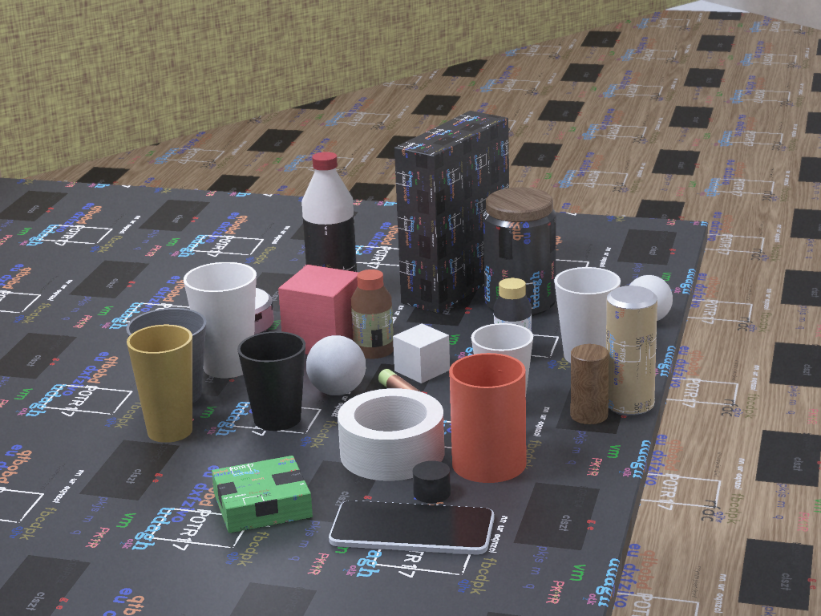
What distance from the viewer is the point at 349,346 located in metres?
1.829

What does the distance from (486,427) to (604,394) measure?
17.8 cm

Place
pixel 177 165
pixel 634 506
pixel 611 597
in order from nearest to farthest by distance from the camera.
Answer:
pixel 611 597, pixel 634 506, pixel 177 165

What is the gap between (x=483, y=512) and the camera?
1.607m

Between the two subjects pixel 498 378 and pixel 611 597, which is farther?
pixel 498 378

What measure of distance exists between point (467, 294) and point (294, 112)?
3.229m

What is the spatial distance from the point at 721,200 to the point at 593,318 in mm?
2645

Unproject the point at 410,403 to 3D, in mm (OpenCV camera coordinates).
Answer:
(0, 100, 1744)

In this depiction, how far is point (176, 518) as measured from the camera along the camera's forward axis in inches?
64.34

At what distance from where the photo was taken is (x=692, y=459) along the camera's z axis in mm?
3211

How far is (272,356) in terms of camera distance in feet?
5.939

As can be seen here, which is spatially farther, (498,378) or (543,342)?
(543,342)

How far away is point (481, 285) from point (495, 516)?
538 mm

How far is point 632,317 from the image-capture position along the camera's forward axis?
1732 millimetres

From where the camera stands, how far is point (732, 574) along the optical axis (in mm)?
2856

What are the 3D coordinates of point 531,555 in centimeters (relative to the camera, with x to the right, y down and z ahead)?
(11.4, 23.2, 155.3)

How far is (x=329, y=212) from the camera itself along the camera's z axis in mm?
2009

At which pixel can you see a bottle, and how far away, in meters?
(372, 315), 1.910 meters
